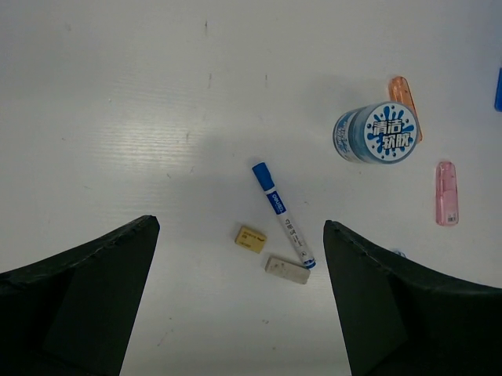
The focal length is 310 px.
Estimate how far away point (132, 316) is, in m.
0.123
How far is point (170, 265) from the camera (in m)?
0.364
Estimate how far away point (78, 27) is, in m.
0.318
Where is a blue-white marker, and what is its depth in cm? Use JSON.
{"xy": [260, 170], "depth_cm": 35.5}
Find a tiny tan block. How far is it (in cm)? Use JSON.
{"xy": [249, 239], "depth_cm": 36.3}
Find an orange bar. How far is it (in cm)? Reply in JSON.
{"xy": [400, 92], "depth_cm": 37.2}
